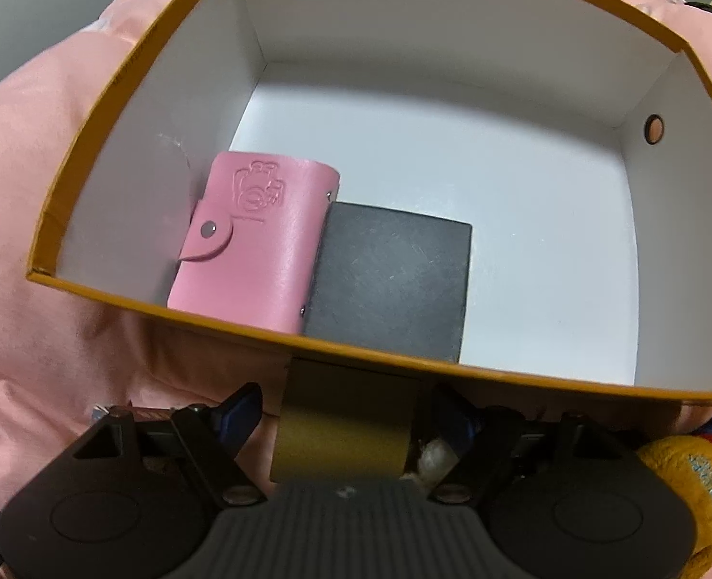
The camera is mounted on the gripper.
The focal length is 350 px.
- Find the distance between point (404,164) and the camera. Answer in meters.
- around 0.213 m
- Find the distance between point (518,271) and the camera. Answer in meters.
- around 0.195 m
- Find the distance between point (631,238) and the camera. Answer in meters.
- around 0.197 m
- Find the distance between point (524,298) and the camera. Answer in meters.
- around 0.191 m
